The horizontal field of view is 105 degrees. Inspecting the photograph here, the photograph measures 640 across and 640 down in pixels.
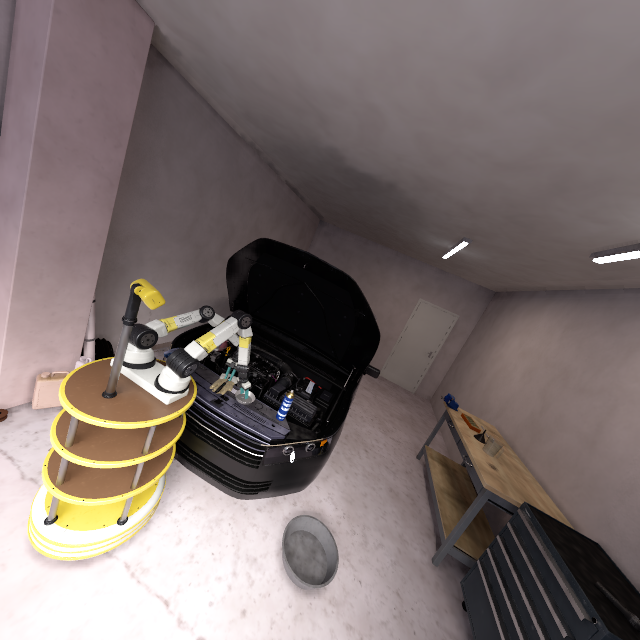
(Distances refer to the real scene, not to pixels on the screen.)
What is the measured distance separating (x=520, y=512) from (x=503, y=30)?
2.49 m

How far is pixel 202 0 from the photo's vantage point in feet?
4.00

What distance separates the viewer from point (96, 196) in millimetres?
1668

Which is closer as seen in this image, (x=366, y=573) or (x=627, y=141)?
(x=627, y=141)

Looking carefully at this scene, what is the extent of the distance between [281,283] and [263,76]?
1.42m

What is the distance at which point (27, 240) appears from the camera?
1469mm

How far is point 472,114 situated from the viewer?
117.4 cm

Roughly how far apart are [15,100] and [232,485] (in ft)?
8.43

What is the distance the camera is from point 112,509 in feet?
4.37

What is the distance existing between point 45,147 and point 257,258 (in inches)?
52.89

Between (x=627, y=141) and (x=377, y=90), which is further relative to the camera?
(x=377, y=90)

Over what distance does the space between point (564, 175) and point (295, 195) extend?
3943mm

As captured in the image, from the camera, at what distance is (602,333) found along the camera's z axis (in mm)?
2278

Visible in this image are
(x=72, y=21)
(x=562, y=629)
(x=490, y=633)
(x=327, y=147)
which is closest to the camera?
(x=562, y=629)

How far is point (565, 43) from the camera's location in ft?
2.53

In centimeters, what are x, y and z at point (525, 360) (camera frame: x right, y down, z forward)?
(265.7, 52.4, 313.8)

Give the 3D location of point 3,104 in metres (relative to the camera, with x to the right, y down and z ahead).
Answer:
(-1.763, -1.201, 1.352)

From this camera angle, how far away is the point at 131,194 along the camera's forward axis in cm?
210.8

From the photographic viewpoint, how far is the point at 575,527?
1738 mm

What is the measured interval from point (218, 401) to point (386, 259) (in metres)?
4.98

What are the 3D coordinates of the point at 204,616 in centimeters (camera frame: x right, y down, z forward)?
(-59.6, 153.0, 125.2)

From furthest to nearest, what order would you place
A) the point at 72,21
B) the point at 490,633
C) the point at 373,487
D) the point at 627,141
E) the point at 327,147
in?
the point at 373,487
the point at 327,147
the point at 490,633
the point at 72,21
the point at 627,141

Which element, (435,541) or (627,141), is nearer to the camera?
(627,141)
